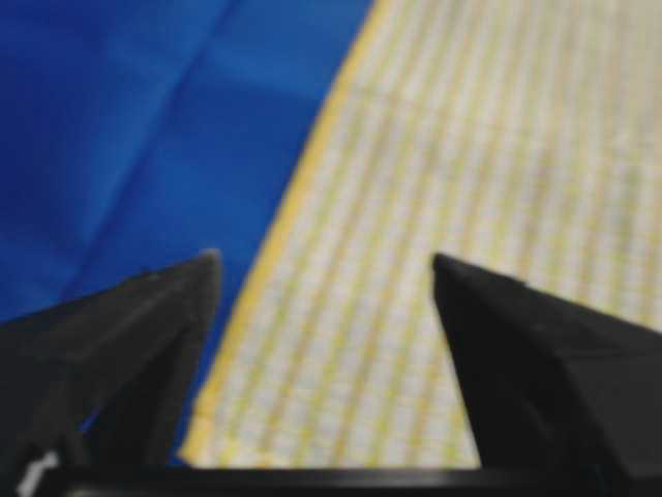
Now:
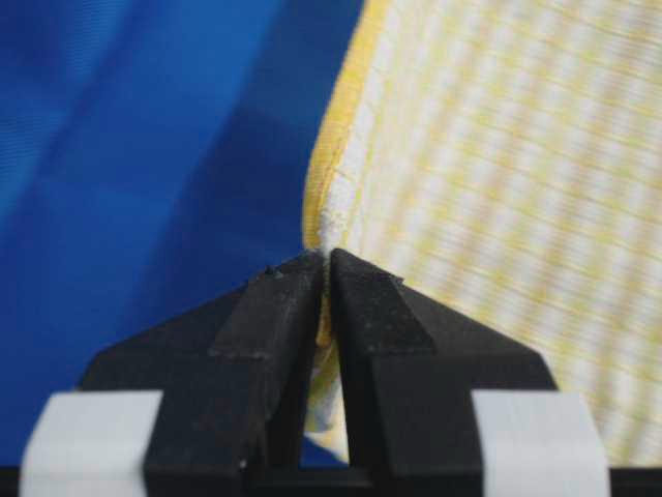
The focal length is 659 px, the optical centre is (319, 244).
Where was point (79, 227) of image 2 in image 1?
hidden
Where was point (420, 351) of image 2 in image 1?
on the gripper
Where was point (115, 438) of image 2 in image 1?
moved
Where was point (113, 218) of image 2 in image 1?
hidden
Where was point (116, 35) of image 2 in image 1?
[116, 206]
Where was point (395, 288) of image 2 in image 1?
on the gripper
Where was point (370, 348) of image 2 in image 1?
on the gripper
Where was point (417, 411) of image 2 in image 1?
on the gripper
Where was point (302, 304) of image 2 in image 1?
on the gripper
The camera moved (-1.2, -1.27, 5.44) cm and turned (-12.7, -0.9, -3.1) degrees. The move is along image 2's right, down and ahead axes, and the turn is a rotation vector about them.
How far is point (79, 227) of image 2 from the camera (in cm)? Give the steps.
Same point in image 1: hidden, so can't triangulate
Depth ≈ 21.4 cm
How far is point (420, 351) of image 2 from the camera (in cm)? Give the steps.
Same point in image 1: it moves with the camera, so can't triangulate
Depth ≈ 8.8 cm
